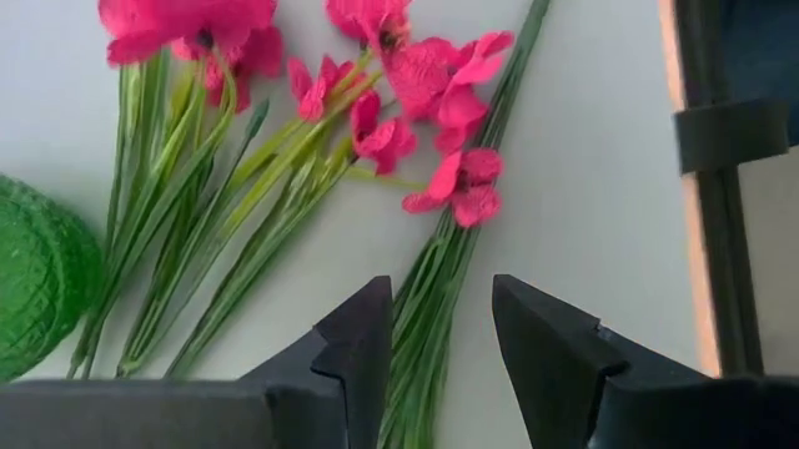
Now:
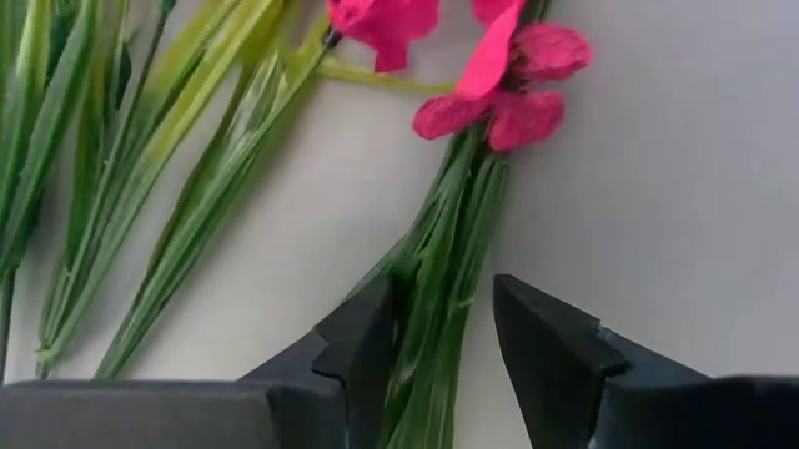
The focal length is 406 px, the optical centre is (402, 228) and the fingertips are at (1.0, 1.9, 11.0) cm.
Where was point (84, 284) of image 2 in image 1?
[169, 311]
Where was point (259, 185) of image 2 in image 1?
[294, 244]
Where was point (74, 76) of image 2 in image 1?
[189, 177]
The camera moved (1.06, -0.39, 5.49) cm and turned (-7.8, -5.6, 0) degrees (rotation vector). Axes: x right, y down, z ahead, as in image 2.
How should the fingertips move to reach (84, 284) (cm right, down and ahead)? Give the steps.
In image 1: (169, 311)
Lens distortion: small
Corrected for the turn = (169, 311) rotated by (7.8, 5.6, 0) degrees = (223, 252)
Parallax in x = 223 - 84 = 139 px
Pixels from centre = 223 - 402 = -179 px
Depth = (focal length · move right - pixels from centre · move ahead) / parallax = (406 · 1.06 - (-179) · 5.49) / 139 = (430.36 - (-982.71)) / 139 = 1413.07 / 139 = 10.2 cm
Right of the camera = (x - centre x) · depth / focal length = (84 - 402) · 10.2 / 406 = -8.0 cm
Down from the camera = (y - centre y) · depth / focal length = (284 - 228) · 10.2 / 406 = 1.4 cm
From the fingertips = (right, down, depth) - fingertips = (-8.0, 1.4, 10.2) - (1.0, 1.9, 11.0) = (-9.0, -0.5, -0.8) cm
Between the fingers? no
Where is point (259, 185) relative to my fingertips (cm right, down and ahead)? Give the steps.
In image 1: (294, 244)
Lens distortion: small
Corrected for the turn = (294, 244) rotated by (7.8, 5.6, 0) degrees = (335, 189)
Parallax in x = 335 - 259 = 76 px
Pixels from centre = 335 - 402 = -67 px
Depth = (focal length · move right - pixels from centre · move ahead) / parallax = (406 · 1.06 - (-67) · 5.49) / 76 = (430.36 - (-367.83)) / 76 = 798.19 / 76 = 10.5 cm
Right of the camera = (x - centre x) · depth / focal length = (259 - 402) · 10.5 / 406 = -3.7 cm
Down from the camera = (y - centre y) · depth / focal length = (185 - 228) · 10.5 / 406 = -1.1 cm
From the fingertips = (right, down, depth) - fingertips = (-3.7, -1.1, 10.5) - (1.0, 1.9, 11.0) = (-4.7, -3.0, -0.5) cm
Between the fingers? no
